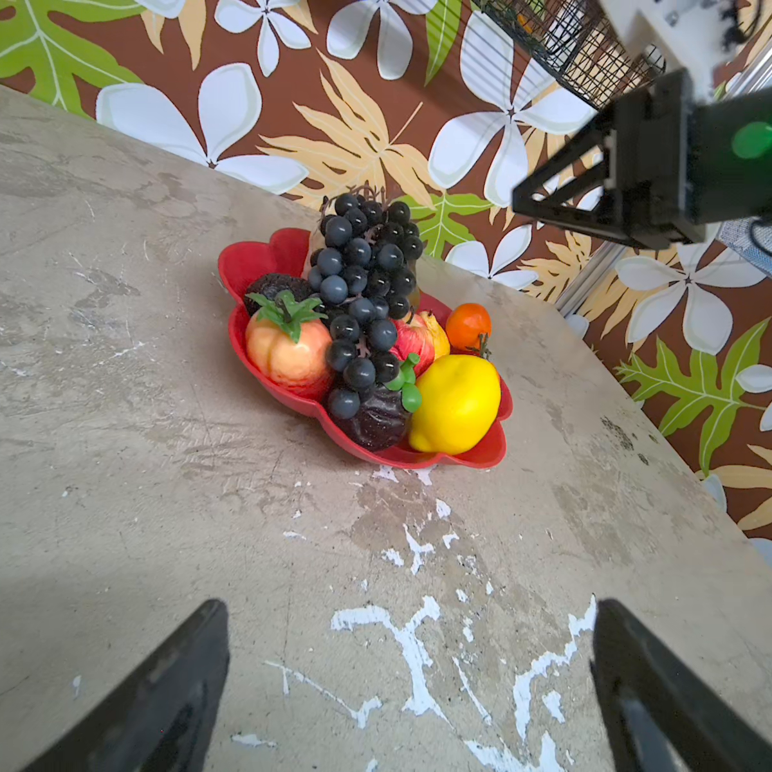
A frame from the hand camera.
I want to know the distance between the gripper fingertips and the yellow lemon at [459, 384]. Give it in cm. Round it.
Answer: 22 centimeters
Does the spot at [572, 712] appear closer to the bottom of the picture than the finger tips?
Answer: yes
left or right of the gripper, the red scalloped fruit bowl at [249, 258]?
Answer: left
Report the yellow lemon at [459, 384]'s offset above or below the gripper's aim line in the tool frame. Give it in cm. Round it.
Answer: down 5 centimeters
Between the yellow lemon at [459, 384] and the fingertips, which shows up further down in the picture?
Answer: the fingertips
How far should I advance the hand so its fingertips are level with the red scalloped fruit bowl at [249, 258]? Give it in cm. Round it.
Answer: 27 centimeters
